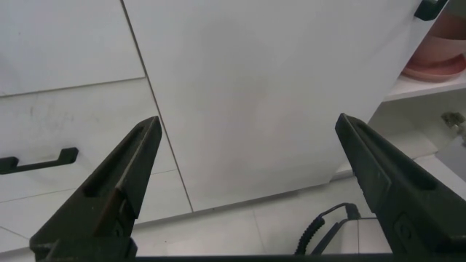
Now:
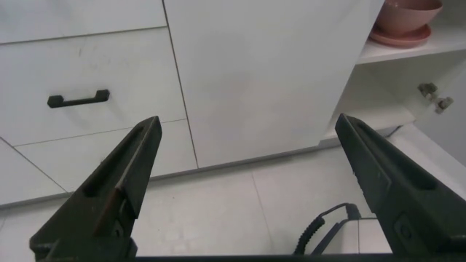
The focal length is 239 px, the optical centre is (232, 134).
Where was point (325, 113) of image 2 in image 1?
[340, 153]
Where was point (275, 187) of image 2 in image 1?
[280, 228]
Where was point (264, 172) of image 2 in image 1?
[268, 209]
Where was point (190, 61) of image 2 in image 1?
[178, 114]
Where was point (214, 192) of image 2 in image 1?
[211, 234]
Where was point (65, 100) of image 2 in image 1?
[20, 163]
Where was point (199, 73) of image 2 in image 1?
[190, 125]
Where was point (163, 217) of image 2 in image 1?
out of view
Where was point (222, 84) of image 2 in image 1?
[220, 135]
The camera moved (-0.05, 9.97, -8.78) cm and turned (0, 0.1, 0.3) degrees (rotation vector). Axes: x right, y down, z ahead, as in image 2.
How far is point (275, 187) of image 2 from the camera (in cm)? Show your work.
In image 1: (280, 228)
Lens distortion: small
With the camera's turn undone = (280, 228) rotated by (0, -0.1, -0.3) degrees = (280, 228)
Shift in y = 228 − 187 = 41 px
Pixels from centre = 228 − 134 = 94 px
Depth = (focal length × move down − pixels from centre × move ahead) ÷ shift = (239 × 9.97 − 94 × (-8.78)) ÷ 41 = (2382.83 − (-825.32)) ÷ 41 = 3208.15 ÷ 41 = 78.2 cm
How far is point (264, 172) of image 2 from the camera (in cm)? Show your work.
In image 1: (268, 209)
Lens distortion: small
With the camera's turn undone = (268, 209) rotated by (0, -0.1, -0.3) degrees = (268, 209)
Shift in y = 209 − 172 = 37 px
Pixels from centre = 209 − 134 = 75 px
Depth = (focal length × move down − pixels from centre × move ahead) ÷ shift = (239 × 9.97 − 75 × (-8.78)) ÷ 37 = (2382.83 − (-658.5)) ÷ 37 = 3041.33 ÷ 37 = 82.2 cm
